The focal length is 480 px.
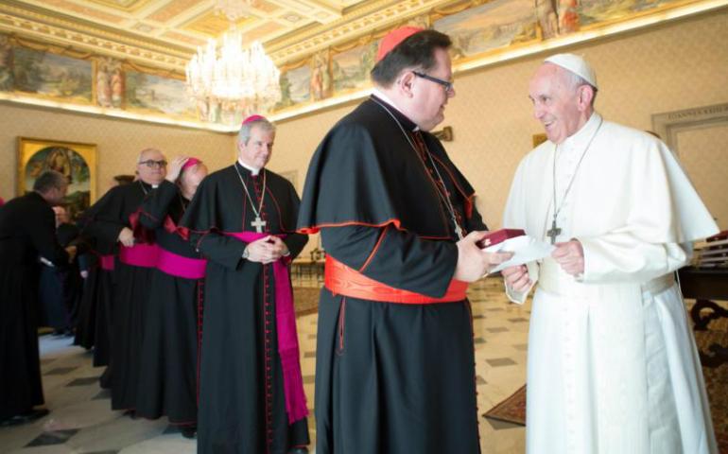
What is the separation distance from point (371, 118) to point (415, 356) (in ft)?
2.77

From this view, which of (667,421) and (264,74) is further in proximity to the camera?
(264,74)

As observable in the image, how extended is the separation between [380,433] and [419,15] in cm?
1096

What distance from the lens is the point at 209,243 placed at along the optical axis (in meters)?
2.91

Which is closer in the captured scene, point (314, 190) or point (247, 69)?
point (314, 190)

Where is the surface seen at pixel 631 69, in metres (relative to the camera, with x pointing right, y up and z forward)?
(4.75, 2.80, 8.59)

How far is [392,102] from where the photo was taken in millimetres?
1848

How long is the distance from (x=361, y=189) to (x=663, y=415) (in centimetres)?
142

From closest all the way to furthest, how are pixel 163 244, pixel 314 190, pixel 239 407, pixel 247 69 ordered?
pixel 314 190 → pixel 239 407 → pixel 163 244 → pixel 247 69

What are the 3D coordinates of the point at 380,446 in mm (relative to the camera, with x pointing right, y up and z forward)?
(55, -731, 1606)

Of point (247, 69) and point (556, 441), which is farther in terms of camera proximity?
point (247, 69)

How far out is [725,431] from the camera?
119 inches

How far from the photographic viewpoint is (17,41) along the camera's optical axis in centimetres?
1106

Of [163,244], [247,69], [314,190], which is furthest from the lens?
[247,69]

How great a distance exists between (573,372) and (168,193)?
279cm

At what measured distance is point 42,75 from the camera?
453 inches

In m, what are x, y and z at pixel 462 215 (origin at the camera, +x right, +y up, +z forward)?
(0.42, 0.05, 2.04)

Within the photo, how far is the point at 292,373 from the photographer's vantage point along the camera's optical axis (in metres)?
2.96

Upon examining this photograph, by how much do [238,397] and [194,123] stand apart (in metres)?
13.1

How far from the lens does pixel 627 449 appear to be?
5.90 feet

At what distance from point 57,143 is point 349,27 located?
7632 mm

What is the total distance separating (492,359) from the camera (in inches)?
193

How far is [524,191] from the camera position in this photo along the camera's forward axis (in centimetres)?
239
